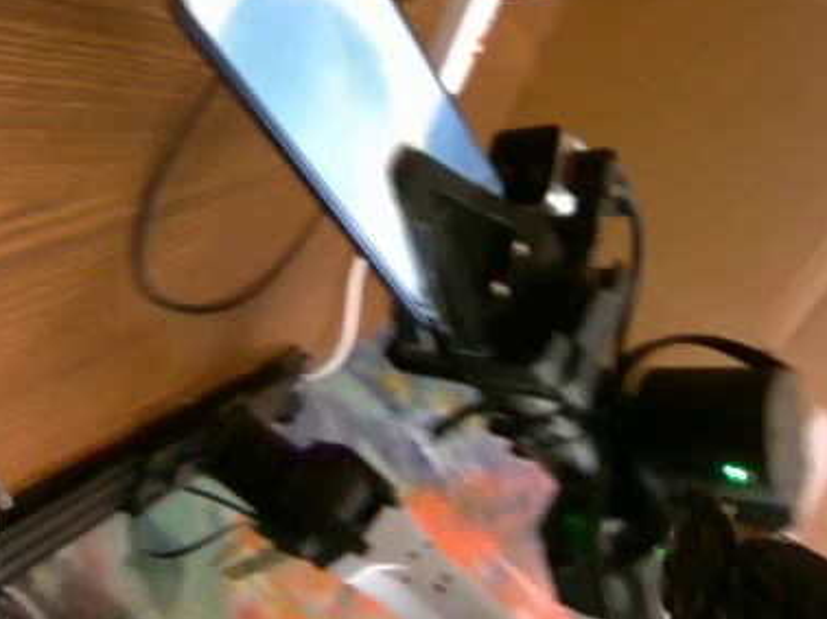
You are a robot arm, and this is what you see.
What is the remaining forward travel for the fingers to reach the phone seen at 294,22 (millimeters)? It's 166 mm.
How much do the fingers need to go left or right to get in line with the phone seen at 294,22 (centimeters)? About 1.5 cm to the left.
